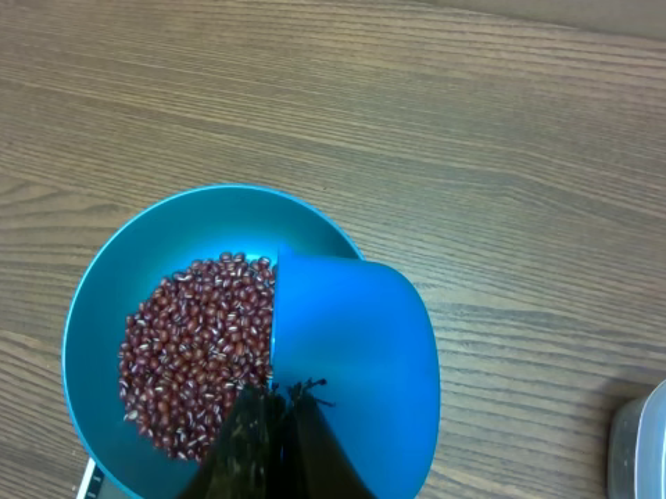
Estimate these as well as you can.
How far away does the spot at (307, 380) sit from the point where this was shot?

Somewhere near 0.102 meters.

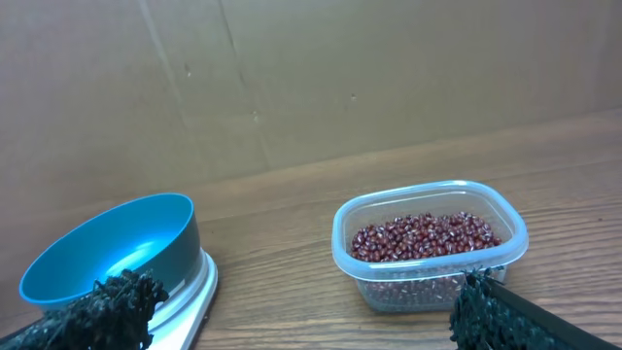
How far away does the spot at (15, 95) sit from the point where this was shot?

Somewhere near 0.619 meters.

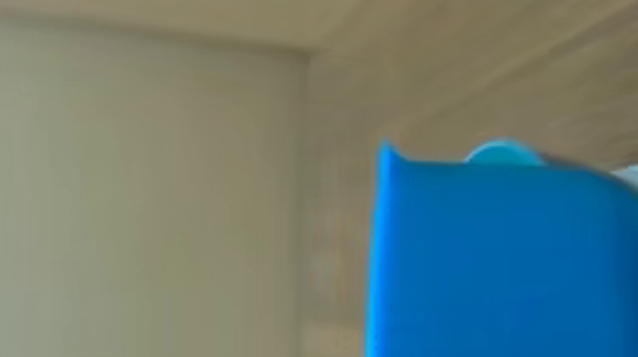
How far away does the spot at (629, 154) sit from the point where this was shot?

Somewhere near 0.433 meters.

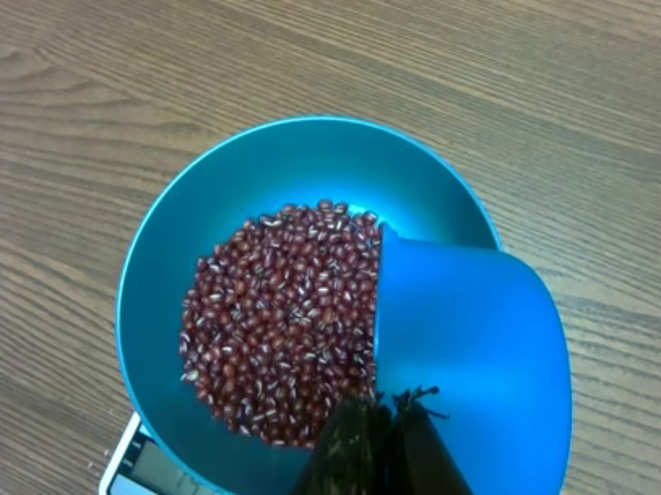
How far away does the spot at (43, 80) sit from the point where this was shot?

Somewhere near 0.384 meters.

